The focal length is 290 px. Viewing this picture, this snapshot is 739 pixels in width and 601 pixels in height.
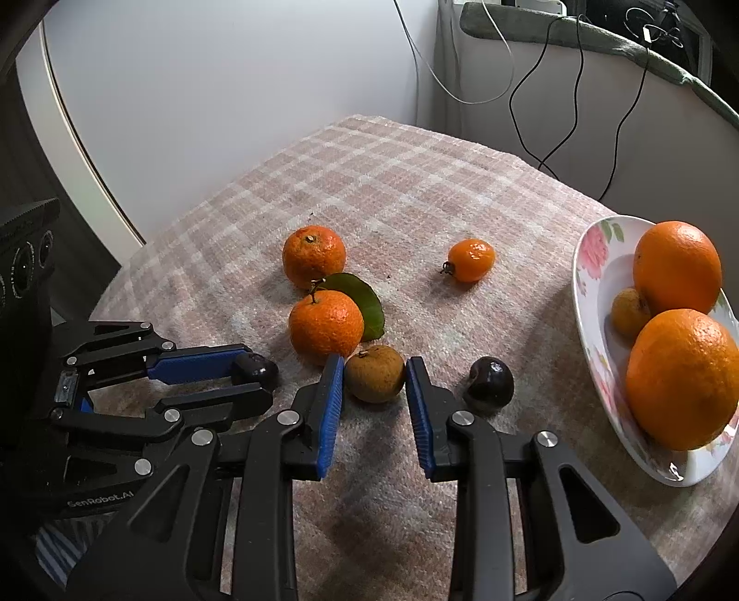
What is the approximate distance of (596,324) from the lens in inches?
4.36

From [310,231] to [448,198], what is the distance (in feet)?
0.374

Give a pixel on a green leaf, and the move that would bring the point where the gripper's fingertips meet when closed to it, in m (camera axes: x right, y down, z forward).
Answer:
[365,300], offset (-0.004, -0.032, 0.022)

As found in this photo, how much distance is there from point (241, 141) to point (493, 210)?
0.999 feet

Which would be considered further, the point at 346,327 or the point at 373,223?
the point at 373,223

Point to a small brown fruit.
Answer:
(629, 312)

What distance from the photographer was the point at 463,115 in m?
0.502

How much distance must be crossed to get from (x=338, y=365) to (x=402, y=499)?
2.57 inches

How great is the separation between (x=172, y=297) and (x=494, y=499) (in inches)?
9.26

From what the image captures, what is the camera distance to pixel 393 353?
0.398 ft

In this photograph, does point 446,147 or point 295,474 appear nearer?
point 295,474

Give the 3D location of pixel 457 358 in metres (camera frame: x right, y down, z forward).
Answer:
(0.043, 0.034, 0.136)

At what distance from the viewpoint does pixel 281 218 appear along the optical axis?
223mm

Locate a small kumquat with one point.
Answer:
(470,260)

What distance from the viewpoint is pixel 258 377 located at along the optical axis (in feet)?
0.408

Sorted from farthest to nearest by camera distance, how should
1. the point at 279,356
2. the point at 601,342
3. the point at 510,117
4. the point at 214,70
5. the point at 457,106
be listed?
the point at 457,106 > the point at 510,117 > the point at 214,70 > the point at 279,356 > the point at 601,342

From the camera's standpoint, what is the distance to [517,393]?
4.72 inches

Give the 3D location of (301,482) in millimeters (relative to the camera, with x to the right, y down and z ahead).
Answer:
(-31, 86, 105)

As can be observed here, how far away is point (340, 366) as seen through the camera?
11.6cm

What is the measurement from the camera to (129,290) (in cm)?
20.4

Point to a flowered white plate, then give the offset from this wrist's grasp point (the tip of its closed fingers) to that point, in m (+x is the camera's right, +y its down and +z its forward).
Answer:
(596, 296), offset (0.122, -0.034, -0.009)
